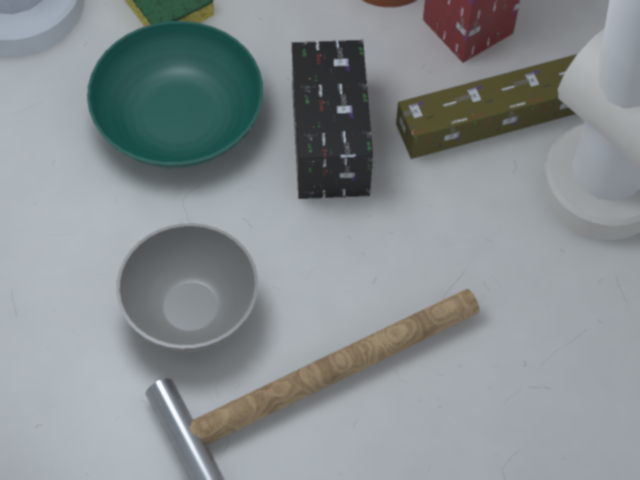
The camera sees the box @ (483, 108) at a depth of one hundred forty-four centimetres.
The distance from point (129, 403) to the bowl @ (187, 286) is twelve centimetres.
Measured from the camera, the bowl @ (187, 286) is one hundred thirty-eight centimetres away.
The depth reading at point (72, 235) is one hundred forty-one centimetres.
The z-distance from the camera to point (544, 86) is one hundred forty-five centimetres.
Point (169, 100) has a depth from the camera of one hundred forty-eight centimetres.
